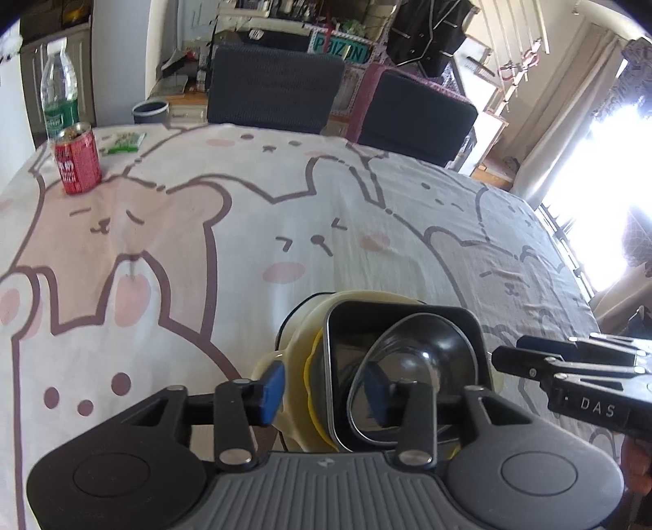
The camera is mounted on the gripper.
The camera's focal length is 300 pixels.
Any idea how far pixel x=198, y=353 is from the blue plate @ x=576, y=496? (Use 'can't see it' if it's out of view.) can't see it
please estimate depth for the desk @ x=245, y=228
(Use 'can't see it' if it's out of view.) 0.358 m
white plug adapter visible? no
